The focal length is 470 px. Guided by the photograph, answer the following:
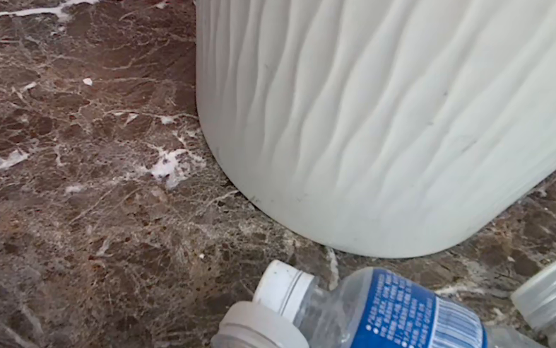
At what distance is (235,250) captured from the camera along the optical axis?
0.264 meters

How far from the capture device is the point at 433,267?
0.285 m

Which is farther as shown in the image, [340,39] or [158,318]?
[158,318]

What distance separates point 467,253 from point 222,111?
0.166 m

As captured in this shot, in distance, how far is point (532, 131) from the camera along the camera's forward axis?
187 millimetres

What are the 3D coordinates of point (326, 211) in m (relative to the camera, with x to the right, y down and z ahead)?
(0.023, 0.018, 0.247)

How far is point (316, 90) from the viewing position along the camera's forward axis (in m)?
0.191

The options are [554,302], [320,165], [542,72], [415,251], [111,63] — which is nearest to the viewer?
[542,72]

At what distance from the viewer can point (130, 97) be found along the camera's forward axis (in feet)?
1.012

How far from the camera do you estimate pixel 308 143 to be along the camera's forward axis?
21.6 centimetres

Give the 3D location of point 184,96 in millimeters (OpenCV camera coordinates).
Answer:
(-65, -50, 319)

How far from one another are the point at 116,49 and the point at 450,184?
238 mm

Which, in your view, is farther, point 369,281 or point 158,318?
point 158,318

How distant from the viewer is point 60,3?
342 millimetres

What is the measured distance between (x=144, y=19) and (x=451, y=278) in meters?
0.268

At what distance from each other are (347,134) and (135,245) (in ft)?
0.421

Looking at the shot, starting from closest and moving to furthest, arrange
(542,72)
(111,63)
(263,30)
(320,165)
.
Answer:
(542,72) < (263,30) < (320,165) < (111,63)

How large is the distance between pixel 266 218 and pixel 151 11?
0.186m

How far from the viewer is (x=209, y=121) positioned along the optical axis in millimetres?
276

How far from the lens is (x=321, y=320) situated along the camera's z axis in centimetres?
20.7

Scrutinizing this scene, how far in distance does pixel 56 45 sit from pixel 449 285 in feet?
0.957

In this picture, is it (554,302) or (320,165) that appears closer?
(320,165)

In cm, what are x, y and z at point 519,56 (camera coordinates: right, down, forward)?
(7.4, -3.4, 15.5)
